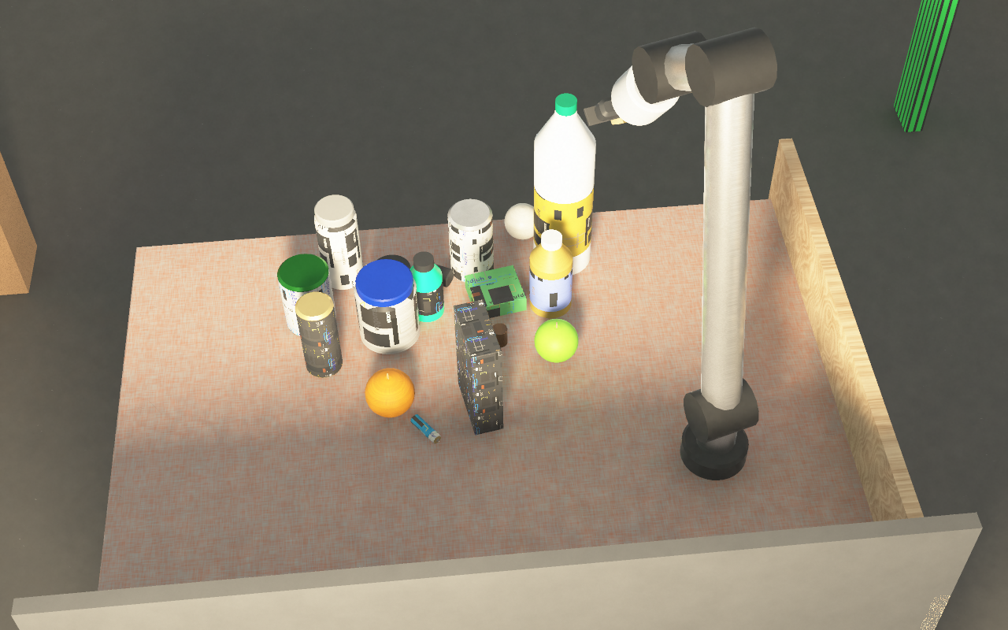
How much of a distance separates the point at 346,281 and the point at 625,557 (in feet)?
2.497

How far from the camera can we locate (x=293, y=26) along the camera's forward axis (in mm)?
3803

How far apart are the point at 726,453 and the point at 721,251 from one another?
350 millimetres

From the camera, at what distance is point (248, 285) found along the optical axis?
2080mm

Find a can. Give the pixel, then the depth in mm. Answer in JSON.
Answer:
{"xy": [470, 238], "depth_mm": 1998}

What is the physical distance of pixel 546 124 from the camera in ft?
6.289

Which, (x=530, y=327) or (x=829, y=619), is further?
(x=530, y=327)

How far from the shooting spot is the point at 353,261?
2.031 metres

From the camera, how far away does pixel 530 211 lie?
210.1 cm

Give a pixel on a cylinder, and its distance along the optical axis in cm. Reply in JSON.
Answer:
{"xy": [501, 334], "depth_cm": 197.2}

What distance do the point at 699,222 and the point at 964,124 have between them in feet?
5.373

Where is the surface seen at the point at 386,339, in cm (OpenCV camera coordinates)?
(-16.9, 3.6, 195.6)

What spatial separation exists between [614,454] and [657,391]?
127 mm

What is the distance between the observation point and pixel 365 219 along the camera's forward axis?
3.303 meters

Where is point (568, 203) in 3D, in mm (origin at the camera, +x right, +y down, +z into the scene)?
(94, -161, 1968)

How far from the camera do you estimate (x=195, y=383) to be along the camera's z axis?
1.957 m

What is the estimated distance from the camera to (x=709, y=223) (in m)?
1.579

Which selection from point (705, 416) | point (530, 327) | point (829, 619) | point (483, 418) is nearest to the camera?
point (829, 619)

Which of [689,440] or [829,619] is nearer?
[829,619]
